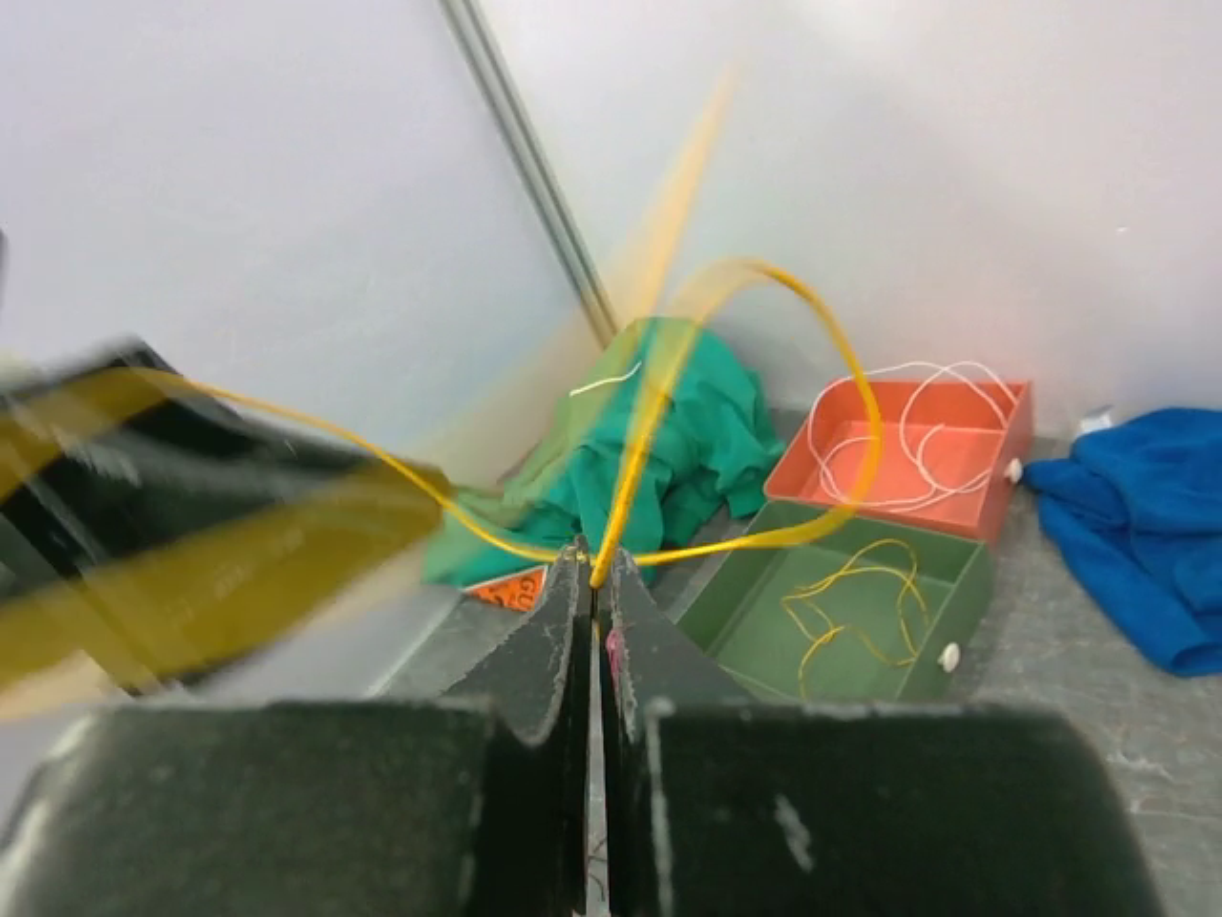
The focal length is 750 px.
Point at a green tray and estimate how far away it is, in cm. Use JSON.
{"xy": [736, 619], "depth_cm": 68.0}
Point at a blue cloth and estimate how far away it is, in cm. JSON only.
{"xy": [1131, 507], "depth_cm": 56.2}
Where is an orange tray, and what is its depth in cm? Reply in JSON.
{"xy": [974, 444], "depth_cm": 72.8}
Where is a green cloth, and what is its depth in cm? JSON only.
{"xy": [715, 453], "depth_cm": 76.0}
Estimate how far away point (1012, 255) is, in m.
0.639
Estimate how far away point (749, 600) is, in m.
0.691
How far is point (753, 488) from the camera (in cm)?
76.0
